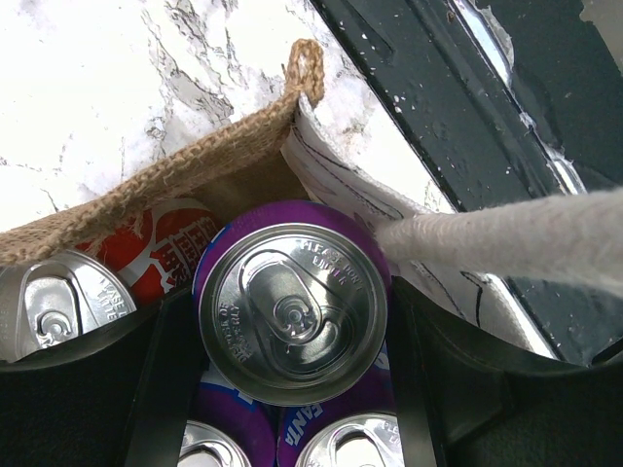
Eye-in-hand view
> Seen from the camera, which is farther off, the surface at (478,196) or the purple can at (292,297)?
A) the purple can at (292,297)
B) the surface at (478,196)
B)
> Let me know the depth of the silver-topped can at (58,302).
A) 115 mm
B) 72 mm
A)
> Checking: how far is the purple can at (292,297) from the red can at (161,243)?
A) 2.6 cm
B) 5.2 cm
B)
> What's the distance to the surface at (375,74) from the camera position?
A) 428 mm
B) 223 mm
B)
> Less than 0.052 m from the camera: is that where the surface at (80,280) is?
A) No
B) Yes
A)
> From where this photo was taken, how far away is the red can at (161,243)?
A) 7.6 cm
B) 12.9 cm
B)
